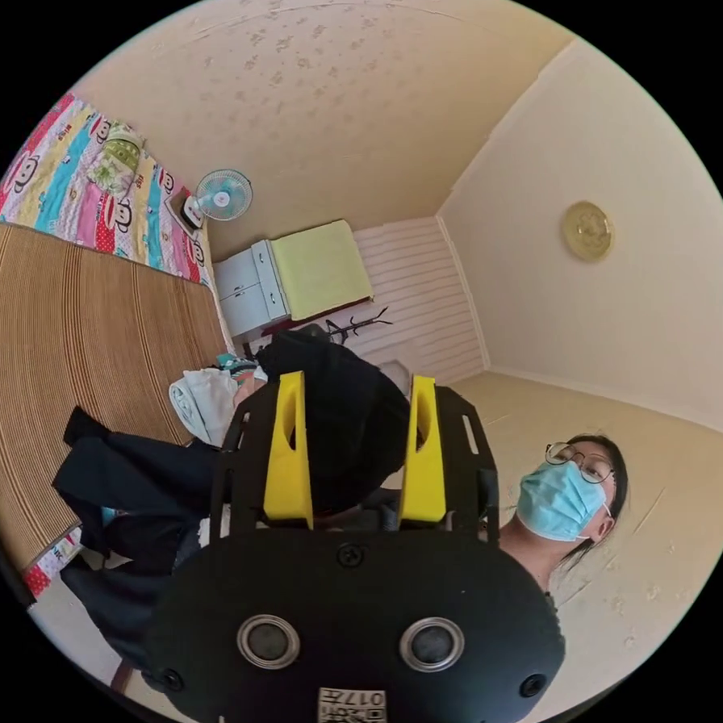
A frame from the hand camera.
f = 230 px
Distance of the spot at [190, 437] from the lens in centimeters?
around 86.7 cm
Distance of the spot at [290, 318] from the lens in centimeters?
around 237.4 cm
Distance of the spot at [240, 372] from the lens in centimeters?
around 118.3 cm
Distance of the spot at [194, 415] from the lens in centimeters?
around 86.7 cm
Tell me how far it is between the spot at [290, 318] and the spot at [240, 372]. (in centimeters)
around 130.3 cm
